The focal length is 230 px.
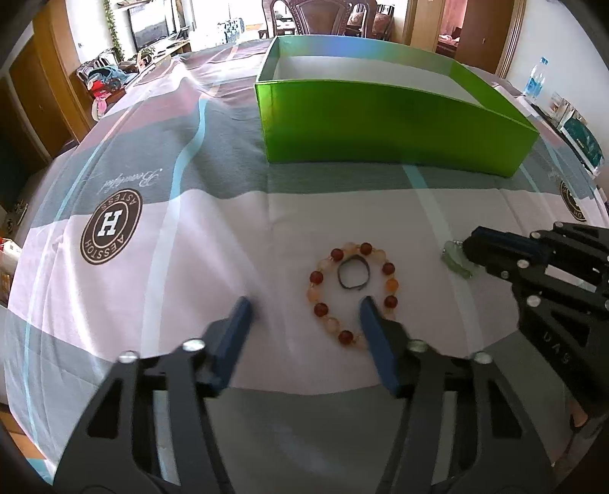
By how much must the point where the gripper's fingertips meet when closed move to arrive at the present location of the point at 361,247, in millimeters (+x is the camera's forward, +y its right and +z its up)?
(13, 36, 30)

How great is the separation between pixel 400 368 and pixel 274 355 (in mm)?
70

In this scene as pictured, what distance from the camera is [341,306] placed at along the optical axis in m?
0.126

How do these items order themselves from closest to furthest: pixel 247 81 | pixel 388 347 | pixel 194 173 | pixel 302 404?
pixel 388 347 < pixel 302 404 < pixel 194 173 < pixel 247 81

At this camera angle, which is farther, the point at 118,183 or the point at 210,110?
the point at 210,110

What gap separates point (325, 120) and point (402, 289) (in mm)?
124

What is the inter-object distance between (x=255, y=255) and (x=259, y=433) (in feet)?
0.344

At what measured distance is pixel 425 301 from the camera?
126mm

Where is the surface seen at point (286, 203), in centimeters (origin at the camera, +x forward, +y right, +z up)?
(16.3, -1.3, 2.6)

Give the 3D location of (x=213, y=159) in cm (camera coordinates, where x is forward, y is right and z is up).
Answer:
(18.8, -8.1, 7.3)

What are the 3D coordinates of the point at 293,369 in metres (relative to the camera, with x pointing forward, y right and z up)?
(0.109, -0.006, -0.067)

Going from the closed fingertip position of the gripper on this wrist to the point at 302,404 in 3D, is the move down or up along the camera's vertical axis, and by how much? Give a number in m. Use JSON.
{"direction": "down", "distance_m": 0.049}

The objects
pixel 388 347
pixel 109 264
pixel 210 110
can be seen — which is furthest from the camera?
pixel 210 110

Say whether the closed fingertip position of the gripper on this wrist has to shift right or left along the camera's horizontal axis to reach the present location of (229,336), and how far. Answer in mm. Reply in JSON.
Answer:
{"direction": "left", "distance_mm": 30}

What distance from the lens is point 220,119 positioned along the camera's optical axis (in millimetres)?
225

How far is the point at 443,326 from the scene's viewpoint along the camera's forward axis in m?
0.117

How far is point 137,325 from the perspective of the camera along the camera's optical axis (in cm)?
11.6

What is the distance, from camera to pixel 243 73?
0.313 meters

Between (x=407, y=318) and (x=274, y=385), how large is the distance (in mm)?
83

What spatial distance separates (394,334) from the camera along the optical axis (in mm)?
83

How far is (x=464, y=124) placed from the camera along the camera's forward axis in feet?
0.459

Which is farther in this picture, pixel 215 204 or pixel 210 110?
pixel 210 110

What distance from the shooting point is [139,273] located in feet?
0.443

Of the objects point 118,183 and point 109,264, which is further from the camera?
point 118,183

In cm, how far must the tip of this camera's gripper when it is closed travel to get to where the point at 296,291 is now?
0.7

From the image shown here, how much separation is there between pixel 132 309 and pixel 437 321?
19.7 centimetres

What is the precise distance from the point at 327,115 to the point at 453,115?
0.329 feet
